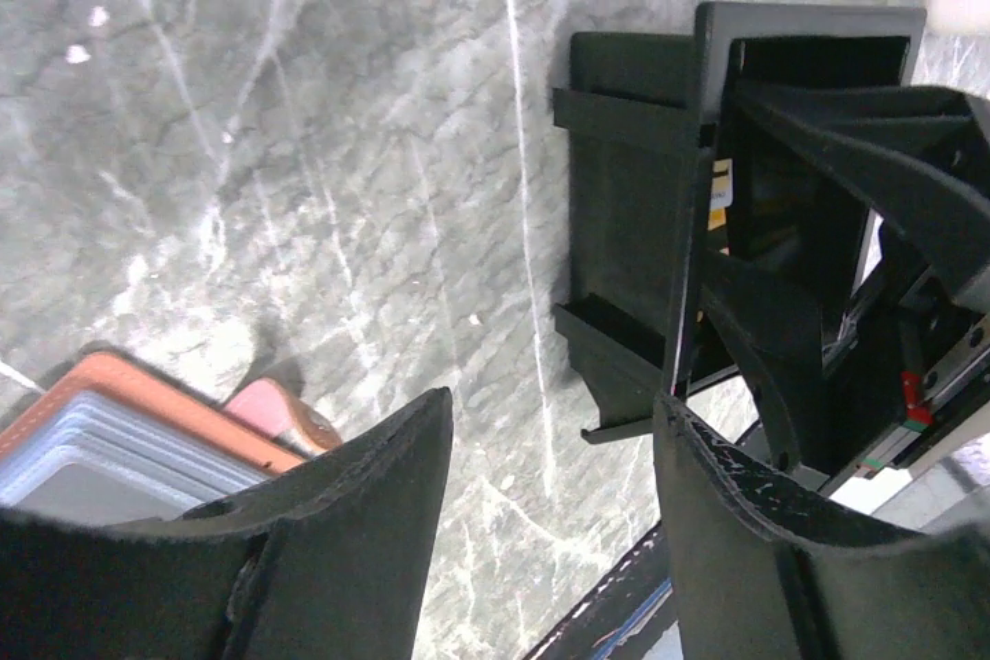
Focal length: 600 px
[request] Lateral offset, tool tip to the tan leather wallet at pixel (105, 374)?
[reply] Left by 5.2 inches
[request] Distance from the jaw tips to the tan leather wallet at pixel (105, 374) along the approach axis?
[reply] 0.7 inches
